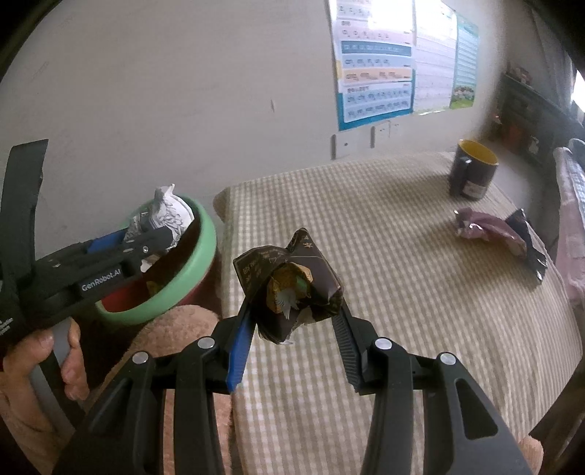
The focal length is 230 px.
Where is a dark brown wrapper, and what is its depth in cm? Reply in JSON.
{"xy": [256, 264], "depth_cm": 10.8}
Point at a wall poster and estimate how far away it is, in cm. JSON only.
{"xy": [431, 76], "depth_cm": 59.4}
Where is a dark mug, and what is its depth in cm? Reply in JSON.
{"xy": [474, 167], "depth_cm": 26.0}
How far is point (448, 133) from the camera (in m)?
0.927
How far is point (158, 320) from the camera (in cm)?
20.1
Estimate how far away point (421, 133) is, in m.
0.811
